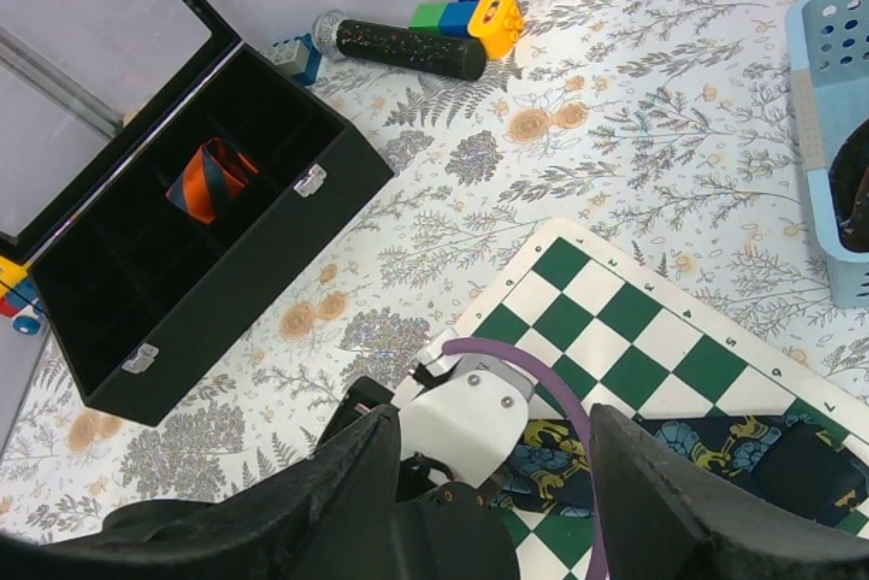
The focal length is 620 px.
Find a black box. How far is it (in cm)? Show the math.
Location: (158, 284)
Opposite edges: (39, 289), (271, 66)
Size in the image = √((271 − 39)² + (289 − 66)²) = 322 px
Real size ≈ 34.3 cm
Depth = focal length × real size / size in the image = 620 × 34.3 / 322 = 66.0 cm
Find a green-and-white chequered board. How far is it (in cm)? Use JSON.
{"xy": [647, 352], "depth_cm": 44.7}
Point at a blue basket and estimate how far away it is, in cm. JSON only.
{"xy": [847, 33], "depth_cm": 43.1}
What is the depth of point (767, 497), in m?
0.375
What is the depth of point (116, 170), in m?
0.675
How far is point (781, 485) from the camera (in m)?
0.374
